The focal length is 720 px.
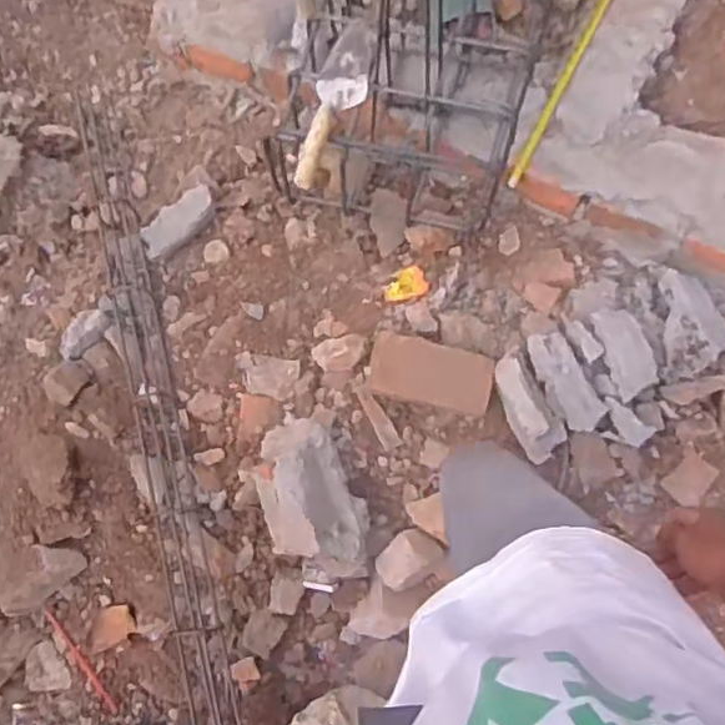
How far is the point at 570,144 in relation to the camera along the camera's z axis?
4.715 feet

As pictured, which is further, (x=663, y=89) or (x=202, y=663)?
(x=663, y=89)

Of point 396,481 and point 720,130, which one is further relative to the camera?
point 720,130

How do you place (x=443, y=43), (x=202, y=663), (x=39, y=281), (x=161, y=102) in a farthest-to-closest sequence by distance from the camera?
(x=161, y=102) → (x=39, y=281) → (x=443, y=43) → (x=202, y=663)

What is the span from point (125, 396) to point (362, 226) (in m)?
0.55

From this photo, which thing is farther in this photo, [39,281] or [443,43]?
[39,281]

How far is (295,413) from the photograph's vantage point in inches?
50.22

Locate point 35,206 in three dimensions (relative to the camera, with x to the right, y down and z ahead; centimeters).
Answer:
(-72.1, -33.5, 160.1)

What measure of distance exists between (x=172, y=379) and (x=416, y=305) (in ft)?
1.51

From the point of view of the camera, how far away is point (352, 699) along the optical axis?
1141 millimetres

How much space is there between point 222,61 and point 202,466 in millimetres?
826

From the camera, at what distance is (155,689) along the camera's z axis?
1.23 m

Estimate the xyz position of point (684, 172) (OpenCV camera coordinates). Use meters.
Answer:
(0.565, -0.324, 1.360)

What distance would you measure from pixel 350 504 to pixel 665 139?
0.87 meters

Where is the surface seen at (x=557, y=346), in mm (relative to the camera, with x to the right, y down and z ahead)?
(327, -21, 1248)

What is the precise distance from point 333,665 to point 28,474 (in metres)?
0.65

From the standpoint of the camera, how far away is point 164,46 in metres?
1.58

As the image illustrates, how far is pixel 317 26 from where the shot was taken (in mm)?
1338

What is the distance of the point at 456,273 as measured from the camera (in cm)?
129.9

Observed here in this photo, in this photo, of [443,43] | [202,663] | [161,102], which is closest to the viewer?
[202,663]

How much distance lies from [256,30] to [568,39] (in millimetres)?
629

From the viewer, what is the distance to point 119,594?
4.032 feet

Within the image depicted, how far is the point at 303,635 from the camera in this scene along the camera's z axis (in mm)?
1284
